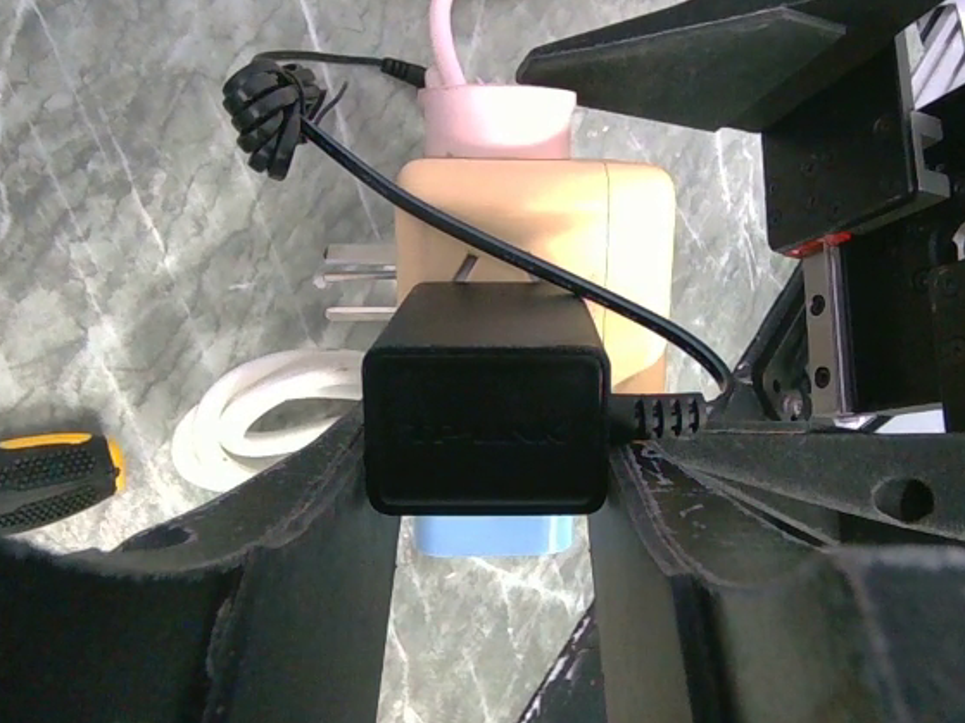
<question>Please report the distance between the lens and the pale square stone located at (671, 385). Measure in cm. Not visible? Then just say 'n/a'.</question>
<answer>n/a</answer>
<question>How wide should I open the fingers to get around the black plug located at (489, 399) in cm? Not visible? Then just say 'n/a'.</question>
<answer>approx. 3.5 centimetres</answer>
